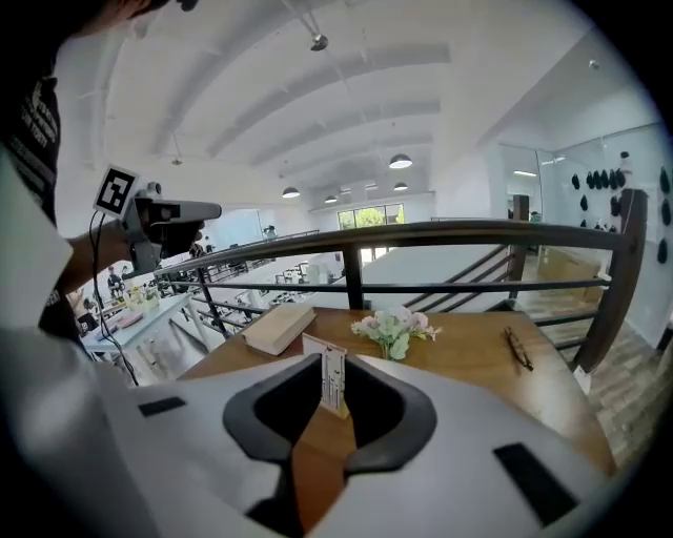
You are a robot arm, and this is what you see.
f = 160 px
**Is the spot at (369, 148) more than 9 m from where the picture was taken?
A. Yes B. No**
B

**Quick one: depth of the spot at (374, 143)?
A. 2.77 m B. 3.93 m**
B

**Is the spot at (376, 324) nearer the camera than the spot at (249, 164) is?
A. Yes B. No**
A

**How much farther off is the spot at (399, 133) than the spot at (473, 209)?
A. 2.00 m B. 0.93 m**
B

